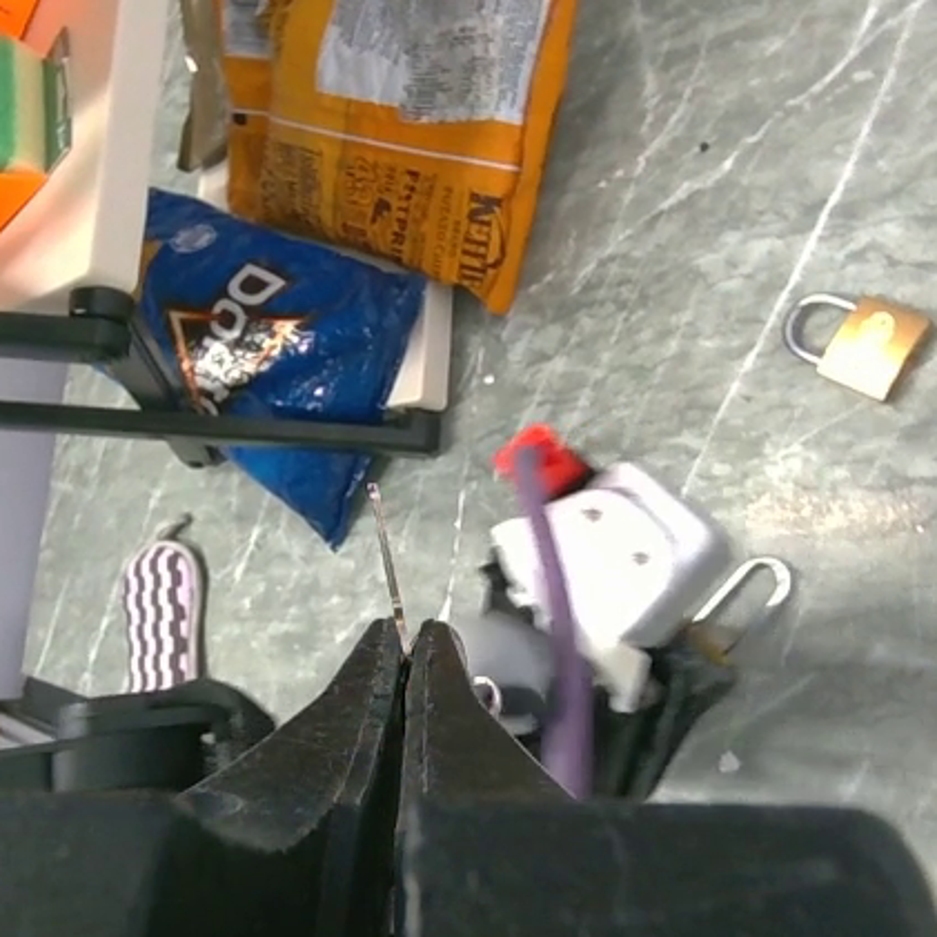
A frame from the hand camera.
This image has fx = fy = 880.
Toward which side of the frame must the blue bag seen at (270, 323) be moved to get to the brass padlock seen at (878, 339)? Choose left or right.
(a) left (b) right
(b) right

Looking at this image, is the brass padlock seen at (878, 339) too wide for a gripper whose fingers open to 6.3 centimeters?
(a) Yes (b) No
(b) No

